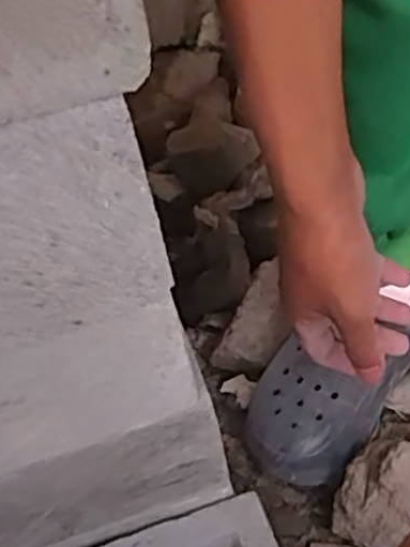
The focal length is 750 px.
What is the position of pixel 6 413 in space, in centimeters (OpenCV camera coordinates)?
(-9.3, 6.7, 35.7)

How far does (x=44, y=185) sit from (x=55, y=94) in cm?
3.3

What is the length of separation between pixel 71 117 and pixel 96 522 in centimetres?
29.2

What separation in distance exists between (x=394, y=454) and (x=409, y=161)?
0.230 m

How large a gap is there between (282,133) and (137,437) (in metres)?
0.175

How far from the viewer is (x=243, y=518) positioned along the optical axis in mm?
467

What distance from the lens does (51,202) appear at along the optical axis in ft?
0.905

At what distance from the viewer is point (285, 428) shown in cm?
66.4

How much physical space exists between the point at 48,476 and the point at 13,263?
0.164 metres

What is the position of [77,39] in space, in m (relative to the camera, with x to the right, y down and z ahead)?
(-0.036, -0.067, 0.240)

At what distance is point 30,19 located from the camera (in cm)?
23.2

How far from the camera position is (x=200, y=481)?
18.32 inches

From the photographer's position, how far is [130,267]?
30.9 centimetres

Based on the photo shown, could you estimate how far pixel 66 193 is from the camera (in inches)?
10.85

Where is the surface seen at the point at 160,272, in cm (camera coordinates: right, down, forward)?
(-1.8, 0.1, 31.6)

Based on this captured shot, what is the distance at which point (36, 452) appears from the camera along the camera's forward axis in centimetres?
39.0

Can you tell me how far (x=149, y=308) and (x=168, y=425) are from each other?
10.0 cm

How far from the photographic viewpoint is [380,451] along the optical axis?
0.619m
